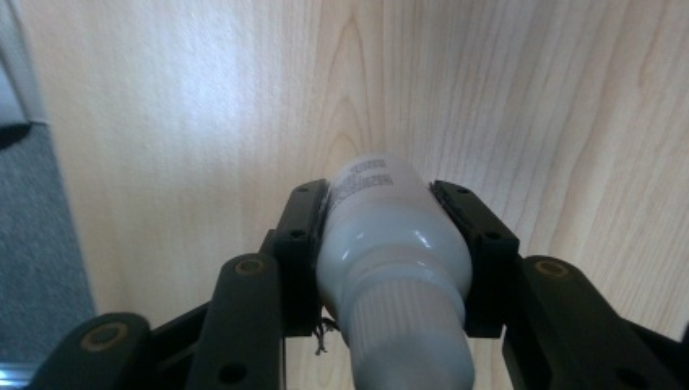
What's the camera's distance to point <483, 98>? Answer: 15.4 centimeters
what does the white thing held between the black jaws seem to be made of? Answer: smooth white plastic
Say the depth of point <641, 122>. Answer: 16.1 centimeters
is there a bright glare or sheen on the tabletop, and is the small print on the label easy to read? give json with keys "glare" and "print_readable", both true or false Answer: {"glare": true, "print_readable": false}
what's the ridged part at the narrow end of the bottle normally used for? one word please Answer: closing
